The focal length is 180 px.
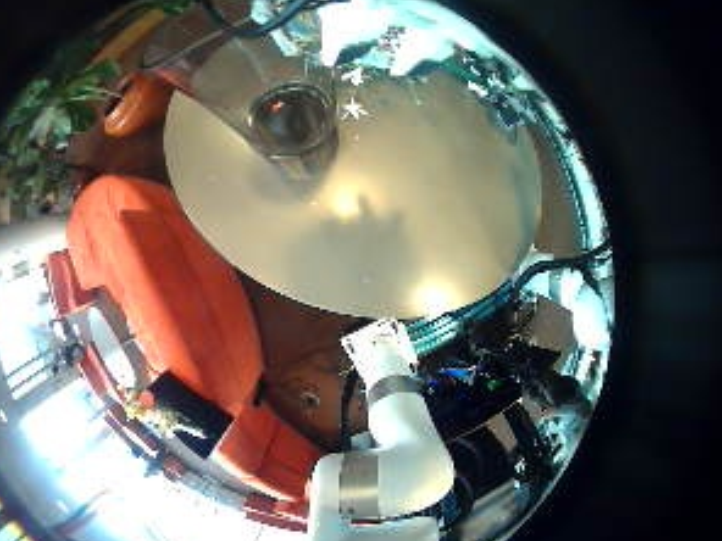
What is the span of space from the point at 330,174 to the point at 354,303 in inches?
8.43

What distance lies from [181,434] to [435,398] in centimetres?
111.5

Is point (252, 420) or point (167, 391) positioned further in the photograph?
point (252, 420)

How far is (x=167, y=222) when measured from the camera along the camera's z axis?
0.501 meters

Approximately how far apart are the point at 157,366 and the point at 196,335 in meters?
0.628

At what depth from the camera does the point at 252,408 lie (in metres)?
0.880

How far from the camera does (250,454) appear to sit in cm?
66.8

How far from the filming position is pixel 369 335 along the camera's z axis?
38.9cm

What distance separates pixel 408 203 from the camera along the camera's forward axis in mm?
299

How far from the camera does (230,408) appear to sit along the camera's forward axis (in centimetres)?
52.9

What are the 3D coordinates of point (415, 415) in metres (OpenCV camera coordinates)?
(0.090, 0.182, 0.205)

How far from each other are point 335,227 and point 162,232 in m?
0.782

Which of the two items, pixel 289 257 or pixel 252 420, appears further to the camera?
pixel 252 420

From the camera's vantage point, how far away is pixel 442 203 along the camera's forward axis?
1.004ft

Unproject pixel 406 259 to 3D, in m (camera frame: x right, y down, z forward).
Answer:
(0.074, -0.018, 0.313)

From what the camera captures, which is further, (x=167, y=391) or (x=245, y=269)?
(x=167, y=391)

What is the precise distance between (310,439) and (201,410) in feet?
4.454

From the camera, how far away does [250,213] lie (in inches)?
10.48

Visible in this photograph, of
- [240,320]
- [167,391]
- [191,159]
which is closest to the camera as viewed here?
[191,159]

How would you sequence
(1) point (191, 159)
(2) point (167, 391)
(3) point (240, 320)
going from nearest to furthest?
(1) point (191, 159) → (2) point (167, 391) → (3) point (240, 320)

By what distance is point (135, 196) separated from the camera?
0.438 m

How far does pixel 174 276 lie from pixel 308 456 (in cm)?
182.7

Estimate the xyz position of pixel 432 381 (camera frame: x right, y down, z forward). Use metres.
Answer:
(0.223, 0.291, 0.469)
